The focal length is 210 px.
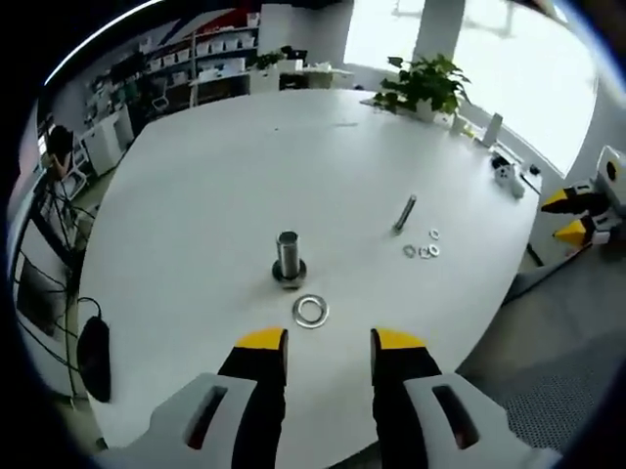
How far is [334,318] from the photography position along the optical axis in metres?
0.196

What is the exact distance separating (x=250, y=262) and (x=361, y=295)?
129mm

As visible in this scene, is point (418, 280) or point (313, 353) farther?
point (418, 280)

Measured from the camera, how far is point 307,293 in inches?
8.27

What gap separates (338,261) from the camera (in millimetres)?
239

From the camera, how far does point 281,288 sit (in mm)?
210

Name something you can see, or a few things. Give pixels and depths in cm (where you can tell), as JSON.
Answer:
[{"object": "plant", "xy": [423, 81], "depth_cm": 58.0}, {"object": "white table", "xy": [245, 166], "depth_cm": 34.6}, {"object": "loose washer", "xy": [310, 311], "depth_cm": 19.8}, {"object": "loose bolt", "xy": [406, 213], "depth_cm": 25.1}, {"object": "black mouse", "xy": [93, 356]}, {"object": "threaded stud", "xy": [288, 257], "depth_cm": 17.7}]

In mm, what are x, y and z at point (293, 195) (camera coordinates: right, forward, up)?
(-47, 304, 64)

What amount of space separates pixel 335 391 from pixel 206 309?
0.496 feet

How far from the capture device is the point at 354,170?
1.213 ft

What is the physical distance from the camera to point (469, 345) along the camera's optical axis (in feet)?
0.583

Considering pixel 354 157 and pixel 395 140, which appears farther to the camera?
pixel 395 140

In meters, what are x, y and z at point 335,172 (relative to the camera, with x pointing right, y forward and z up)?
(0.018, 0.357, 0.119)

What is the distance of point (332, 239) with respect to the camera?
0.258 m

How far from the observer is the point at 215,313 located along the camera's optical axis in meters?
0.181

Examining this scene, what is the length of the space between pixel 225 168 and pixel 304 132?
22.9 centimetres

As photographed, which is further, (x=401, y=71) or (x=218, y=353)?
(x=401, y=71)

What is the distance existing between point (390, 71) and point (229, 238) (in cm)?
339.4
